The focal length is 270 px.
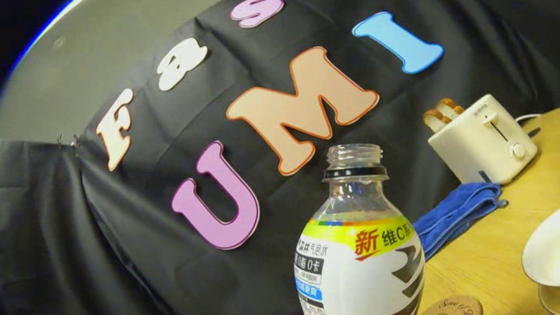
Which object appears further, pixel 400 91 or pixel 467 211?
pixel 400 91

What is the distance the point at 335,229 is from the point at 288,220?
63.7 centimetres

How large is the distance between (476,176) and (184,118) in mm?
886

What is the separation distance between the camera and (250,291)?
68.9 centimetres

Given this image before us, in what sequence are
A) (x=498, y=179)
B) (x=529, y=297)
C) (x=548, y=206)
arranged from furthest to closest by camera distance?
(x=498, y=179) → (x=548, y=206) → (x=529, y=297)

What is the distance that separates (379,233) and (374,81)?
30.32 inches

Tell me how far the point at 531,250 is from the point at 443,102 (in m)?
0.499

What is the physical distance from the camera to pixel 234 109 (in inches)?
32.47

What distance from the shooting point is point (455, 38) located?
691mm

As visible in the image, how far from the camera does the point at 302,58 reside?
2.720 feet

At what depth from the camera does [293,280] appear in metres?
0.669

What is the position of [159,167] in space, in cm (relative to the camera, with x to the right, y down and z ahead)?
(-43.8, 1.7, 87.9)

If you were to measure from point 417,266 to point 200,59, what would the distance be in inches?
42.35

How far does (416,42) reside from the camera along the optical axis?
74.0cm

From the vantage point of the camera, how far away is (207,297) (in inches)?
27.99

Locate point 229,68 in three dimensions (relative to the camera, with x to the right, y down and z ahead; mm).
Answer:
(-198, -360, 892)

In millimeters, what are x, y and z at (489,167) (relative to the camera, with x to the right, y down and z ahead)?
(353, 3, 347)

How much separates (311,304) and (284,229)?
0.635 metres

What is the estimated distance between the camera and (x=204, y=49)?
96.8cm

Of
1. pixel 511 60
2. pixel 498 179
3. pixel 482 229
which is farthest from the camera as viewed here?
pixel 511 60

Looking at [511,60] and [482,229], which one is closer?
[482,229]

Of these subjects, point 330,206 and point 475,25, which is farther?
point 475,25

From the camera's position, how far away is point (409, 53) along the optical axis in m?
0.731
